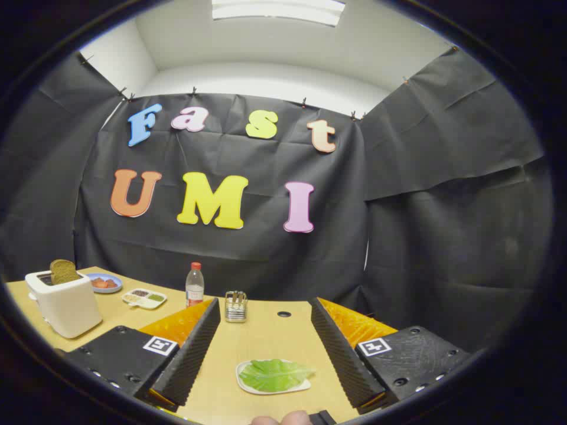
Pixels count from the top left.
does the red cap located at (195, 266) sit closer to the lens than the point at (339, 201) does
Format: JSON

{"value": true}

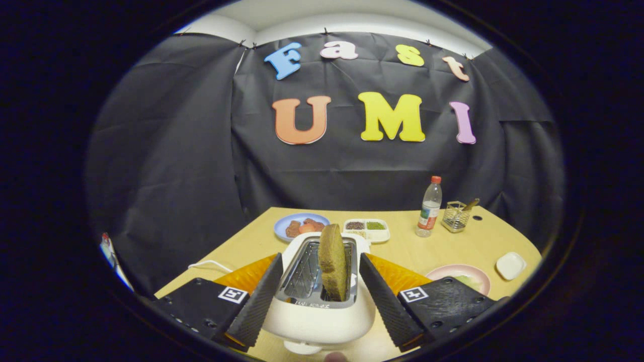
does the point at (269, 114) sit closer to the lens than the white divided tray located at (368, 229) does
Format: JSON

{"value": false}

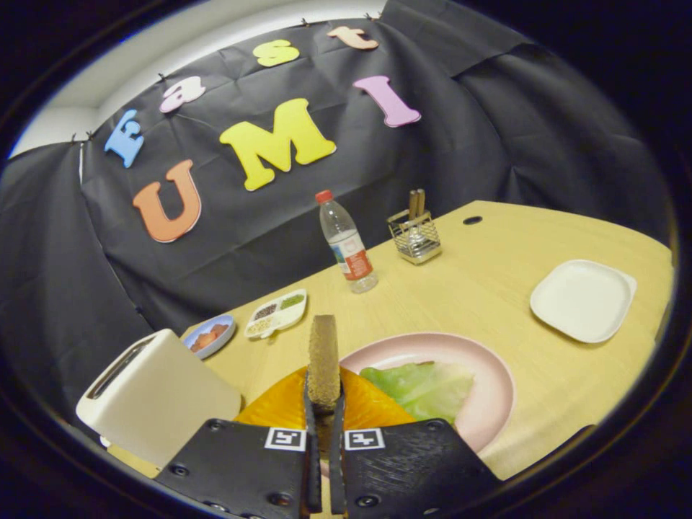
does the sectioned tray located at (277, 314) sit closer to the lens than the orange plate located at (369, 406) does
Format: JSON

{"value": false}

